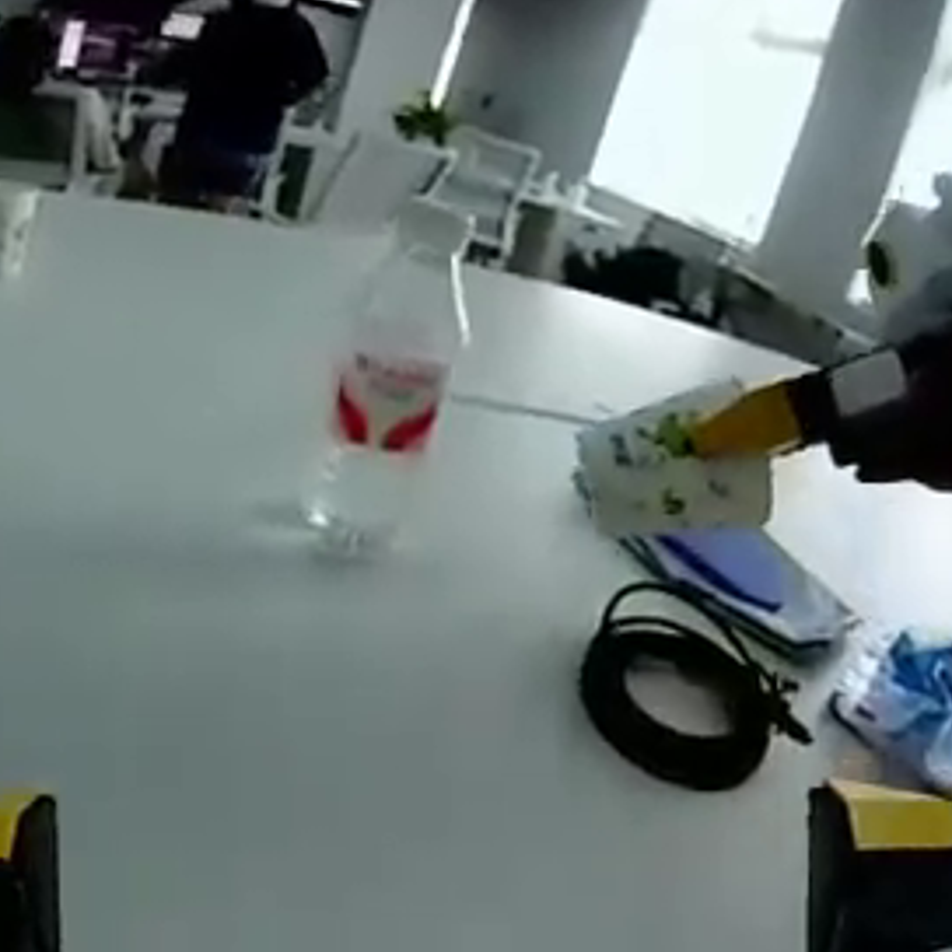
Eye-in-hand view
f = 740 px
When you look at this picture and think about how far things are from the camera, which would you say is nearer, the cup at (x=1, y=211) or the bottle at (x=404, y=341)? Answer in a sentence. In this photo, of the cup at (x=1, y=211) and the bottle at (x=404, y=341), the one closer to the camera is the bottle.
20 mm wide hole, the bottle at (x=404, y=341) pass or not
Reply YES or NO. NO
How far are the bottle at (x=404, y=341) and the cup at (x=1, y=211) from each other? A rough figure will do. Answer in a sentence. The bottle at (x=404, y=341) and the cup at (x=1, y=211) are 0.47 m apart.
